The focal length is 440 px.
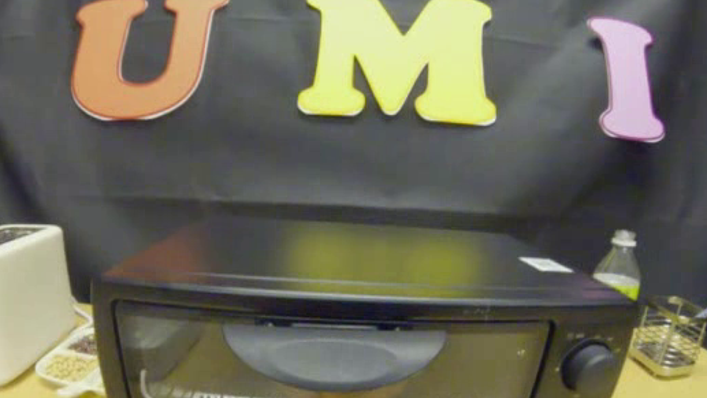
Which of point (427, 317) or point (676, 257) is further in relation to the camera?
point (676, 257)

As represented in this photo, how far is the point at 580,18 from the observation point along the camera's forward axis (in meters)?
0.78

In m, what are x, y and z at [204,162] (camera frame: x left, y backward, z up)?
(0.264, -0.753, 0.080)

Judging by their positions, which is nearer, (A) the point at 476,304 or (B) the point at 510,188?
(A) the point at 476,304

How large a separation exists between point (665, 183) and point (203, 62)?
0.99 m

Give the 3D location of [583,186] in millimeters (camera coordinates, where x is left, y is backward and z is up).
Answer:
(-454, -792, 39)

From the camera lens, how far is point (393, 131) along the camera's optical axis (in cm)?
77.6

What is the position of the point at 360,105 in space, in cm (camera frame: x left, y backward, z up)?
(-1.2, -77.3, 19.1)

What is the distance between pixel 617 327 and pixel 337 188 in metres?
0.60

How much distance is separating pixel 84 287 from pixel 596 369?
2.811 feet

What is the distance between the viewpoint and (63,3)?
719mm

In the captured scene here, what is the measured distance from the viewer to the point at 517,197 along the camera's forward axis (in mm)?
785

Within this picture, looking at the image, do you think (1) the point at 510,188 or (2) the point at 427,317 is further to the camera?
(1) the point at 510,188

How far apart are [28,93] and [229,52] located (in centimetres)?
45.7

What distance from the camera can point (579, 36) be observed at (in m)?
0.79

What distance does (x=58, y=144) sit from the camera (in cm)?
72.6

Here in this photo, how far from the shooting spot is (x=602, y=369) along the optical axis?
0.18m

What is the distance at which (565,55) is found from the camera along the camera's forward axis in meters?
0.79

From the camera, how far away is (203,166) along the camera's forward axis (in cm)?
75.3

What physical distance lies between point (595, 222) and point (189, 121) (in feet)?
2.66

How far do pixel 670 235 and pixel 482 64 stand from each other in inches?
23.61
